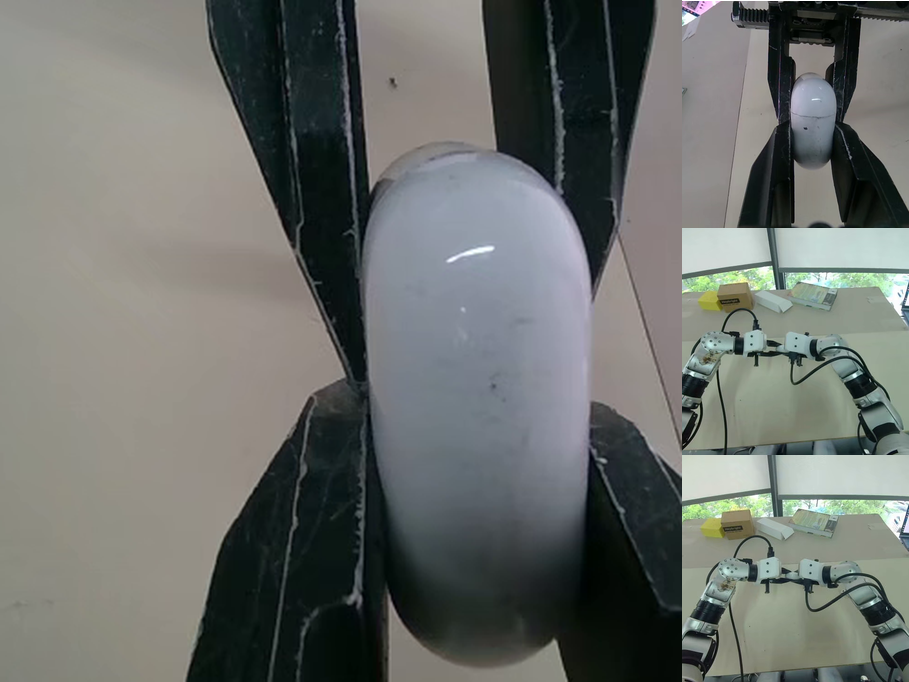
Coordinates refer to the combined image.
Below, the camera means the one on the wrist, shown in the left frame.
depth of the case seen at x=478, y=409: 6 centimeters.
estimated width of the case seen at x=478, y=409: 2 centimeters.
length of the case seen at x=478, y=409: 5 centimeters.
